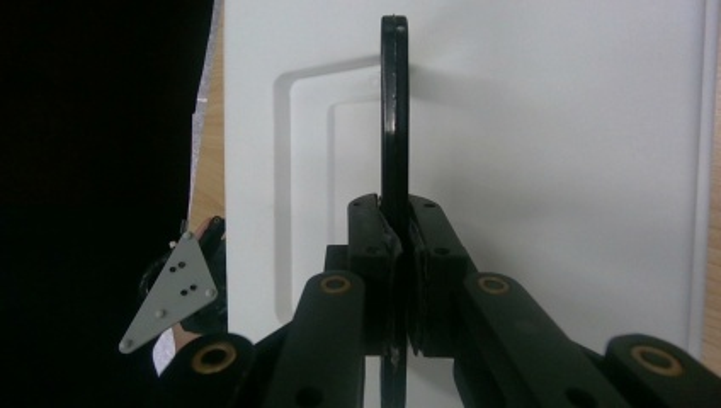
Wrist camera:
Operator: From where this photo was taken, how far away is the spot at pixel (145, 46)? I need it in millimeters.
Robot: 756 mm.
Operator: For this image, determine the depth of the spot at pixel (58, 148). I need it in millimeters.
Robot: About 719 mm from the camera.
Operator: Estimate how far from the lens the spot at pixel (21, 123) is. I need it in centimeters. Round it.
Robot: About 69 cm from the camera.
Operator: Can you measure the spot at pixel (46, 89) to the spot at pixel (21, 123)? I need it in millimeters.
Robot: My estimate is 79 mm.
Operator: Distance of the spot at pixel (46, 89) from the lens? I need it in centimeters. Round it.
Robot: Its depth is about 70 cm.
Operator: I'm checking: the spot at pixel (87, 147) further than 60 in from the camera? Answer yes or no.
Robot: no
